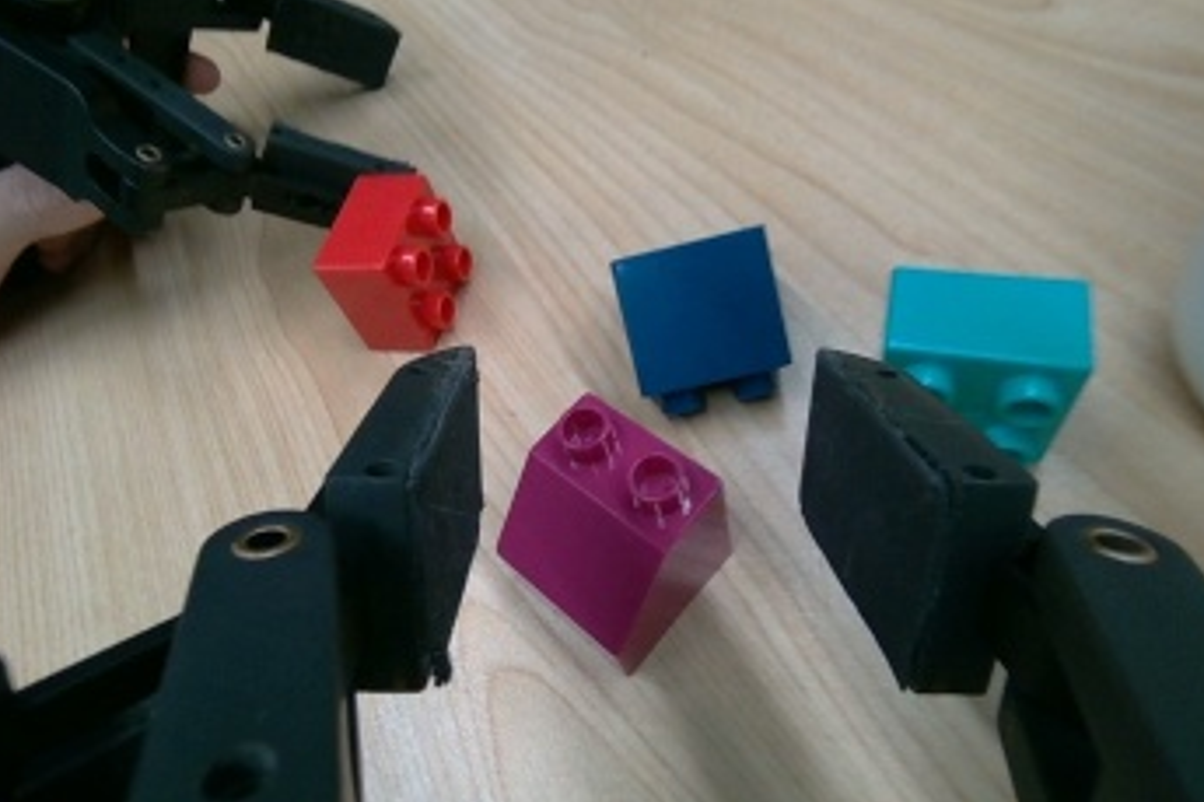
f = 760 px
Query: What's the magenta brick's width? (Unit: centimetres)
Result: 3.8 cm
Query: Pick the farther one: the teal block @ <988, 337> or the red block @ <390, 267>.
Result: the red block
